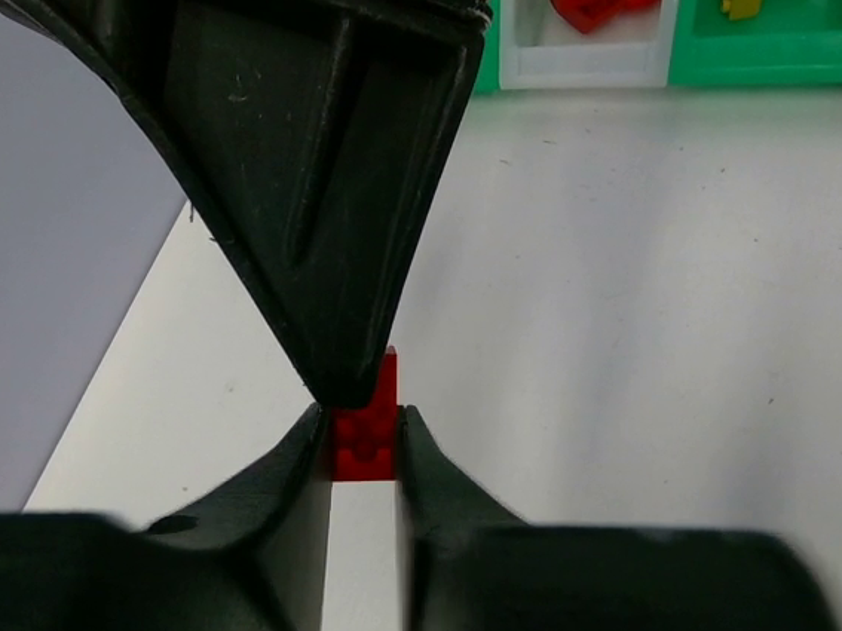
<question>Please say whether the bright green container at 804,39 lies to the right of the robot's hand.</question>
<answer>yes</answer>
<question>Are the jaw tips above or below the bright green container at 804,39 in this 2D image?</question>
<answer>below</answer>
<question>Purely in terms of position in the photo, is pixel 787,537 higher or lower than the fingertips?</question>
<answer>lower</answer>
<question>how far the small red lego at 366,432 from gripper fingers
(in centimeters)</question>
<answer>1.6 cm</answer>
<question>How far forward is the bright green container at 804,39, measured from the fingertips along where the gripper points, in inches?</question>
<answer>11.8 in</answer>
